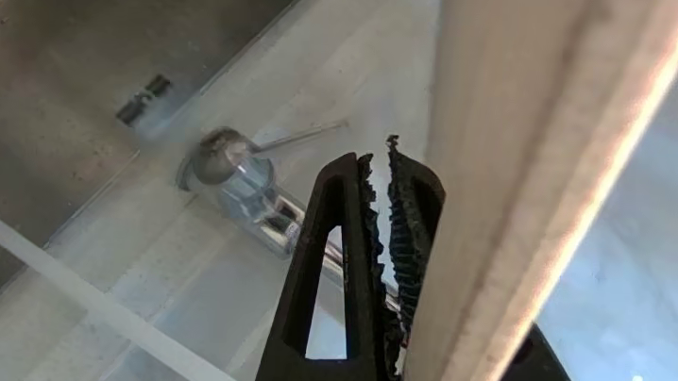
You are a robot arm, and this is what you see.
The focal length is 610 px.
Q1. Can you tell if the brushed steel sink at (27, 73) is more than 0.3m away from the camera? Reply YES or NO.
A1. YES

